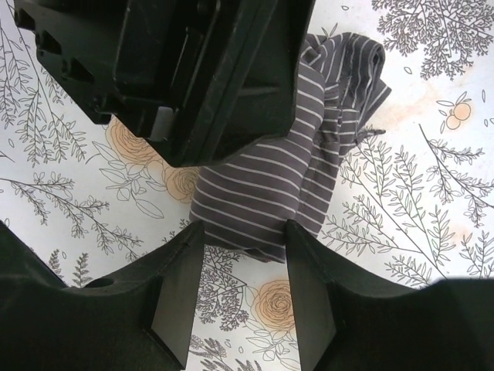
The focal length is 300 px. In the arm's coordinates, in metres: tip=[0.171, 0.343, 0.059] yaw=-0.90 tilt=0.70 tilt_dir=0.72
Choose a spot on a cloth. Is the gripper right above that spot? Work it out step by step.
Cloth: at (282, 179)
Going straight down, the gripper lands at: (244, 226)
Gap right in the picture ≈ 0.018 m
Gap up in the picture ≈ 0.023 m
Picture right, in the arm's axes = (cos(yaw), sin(yaw)) = (cos(-0.90), sin(-0.90)) = (0.622, -0.783)
Picture up, in the arm's axes = (-sin(yaw), cos(yaw)) = (0.783, 0.622)
Move = gap right · picture right + gap up · picture up = 0.018 · (0.622, -0.783) + 0.023 · (0.783, 0.622) = (0.029, 0.000) m
Target = tip + move = (0.171, 0.343) + (0.029, 0.000) = (0.200, 0.343) m
Length of the move = √(0.029² + 0.000²) = 0.029 m
Lined up (within 0.02 m)? 0.029 ≥ 0.02, so no
